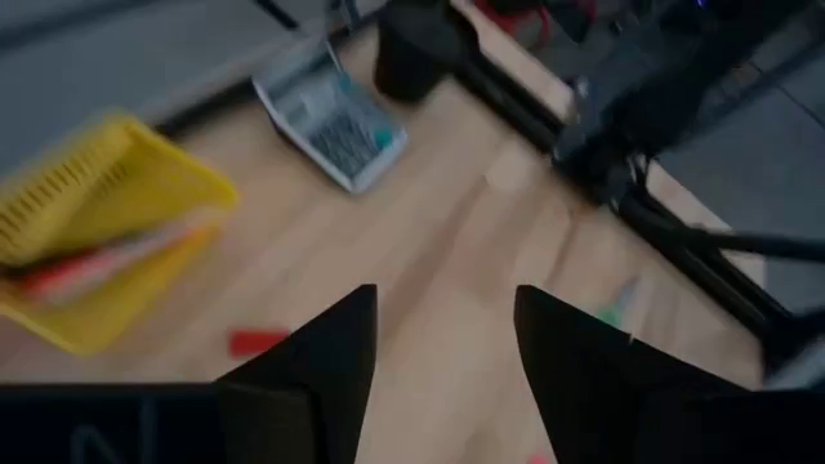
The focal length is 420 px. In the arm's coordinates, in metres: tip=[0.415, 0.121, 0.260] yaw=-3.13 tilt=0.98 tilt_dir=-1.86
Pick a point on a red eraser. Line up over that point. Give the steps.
Red eraser: at (250, 342)
Where the gripper would land: (287, 434)
Gap right in the image ≈ -0.041 m
Gap up in the image ≈ 0.064 m
Image right, in the arm's axes = (cos(yaw), sin(yaw)) = (cos(-3.13), sin(-3.13)) = (-1.000, -0.012)
Image up, in the arm's axes = (-sin(yaw), cos(yaw)) = (0.012, -1.000)
Move = gap right × image right + gap up × image up = -0.041 × (-1.000, -0.012) + 0.064 × (0.012, -1.000) = (0.042, -0.064) m
Target = tip + move = (0.415, 0.121) + (0.042, -0.064) = (0.457, 0.057) m
Length of the move = √(0.042² + (-0.064)²) = 0.077 m
Lined up already (within 0.02 m)? 0.077 ≥ 0.02, so no
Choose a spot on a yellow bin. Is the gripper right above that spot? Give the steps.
Yellow bin: at (119, 182)
Where the gripper would land: (287, 434)
Gap right in the image ≈ -0.170 m
Gap up in the image ≈ 0.178 m
Image right, in the arm's axes = (cos(yaw), sin(yaw)) = (cos(-3.13), sin(-3.13)) = (-1.000, -0.012)
Image up, in the arm's axes = (-sin(yaw), cos(yaw)) = (0.012, -1.000)
Move = gap right × image right + gap up × image up = -0.170 × (-1.000, -0.012) + 0.178 × (0.012, -1.000) = (0.172, -0.176) m
Target = tip + move = (0.415, 0.121) + (0.172, -0.176) = (0.587, -0.055) m
Length of the move = √(0.172² + (-0.176)²) = 0.246 m
Lined up (within 0.02 m)? 0.246 ≥ 0.02, so no
